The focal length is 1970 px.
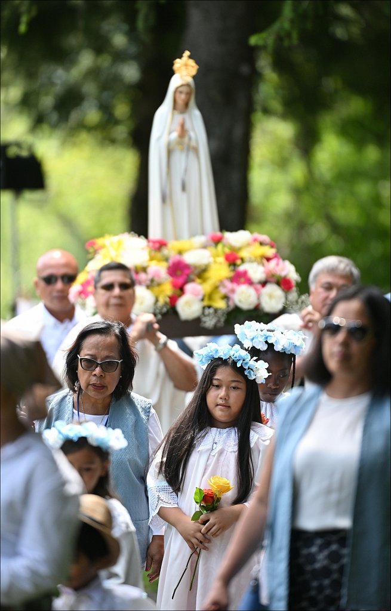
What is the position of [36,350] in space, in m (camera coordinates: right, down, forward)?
(-0.53, 0.15, 6.62)

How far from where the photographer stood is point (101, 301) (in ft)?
45.1

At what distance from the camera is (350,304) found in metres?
6.60

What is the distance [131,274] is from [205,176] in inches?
95.7

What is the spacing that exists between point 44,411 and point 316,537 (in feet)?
3.37

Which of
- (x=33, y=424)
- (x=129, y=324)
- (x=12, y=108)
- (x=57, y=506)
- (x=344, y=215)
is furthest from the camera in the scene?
(x=344, y=215)

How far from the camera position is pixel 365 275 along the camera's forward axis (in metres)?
30.4

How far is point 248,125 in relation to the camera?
20656 millimetres

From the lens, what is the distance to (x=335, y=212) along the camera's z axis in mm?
36937

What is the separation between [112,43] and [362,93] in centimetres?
358

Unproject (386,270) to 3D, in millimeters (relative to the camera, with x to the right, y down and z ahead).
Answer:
(2878, -526, 29750)

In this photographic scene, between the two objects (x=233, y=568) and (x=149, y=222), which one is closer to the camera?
(x=233, y=568)

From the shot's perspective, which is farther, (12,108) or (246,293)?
(12,108)

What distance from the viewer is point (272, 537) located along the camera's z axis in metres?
6.47

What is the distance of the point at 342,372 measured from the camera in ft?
21.4

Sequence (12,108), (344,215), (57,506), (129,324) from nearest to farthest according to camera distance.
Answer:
(57,506) → (129,324) → (12,108) → (344,215)

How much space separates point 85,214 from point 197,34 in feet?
103

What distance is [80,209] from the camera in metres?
52.3

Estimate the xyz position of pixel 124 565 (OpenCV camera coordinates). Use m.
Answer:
(-0.25, 0.92, 6.98)

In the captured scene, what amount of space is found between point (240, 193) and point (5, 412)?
14158 mm

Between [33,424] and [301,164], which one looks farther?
[301,164]

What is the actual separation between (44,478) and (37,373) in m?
0.58

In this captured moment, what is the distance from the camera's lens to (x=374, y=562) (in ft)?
20.7
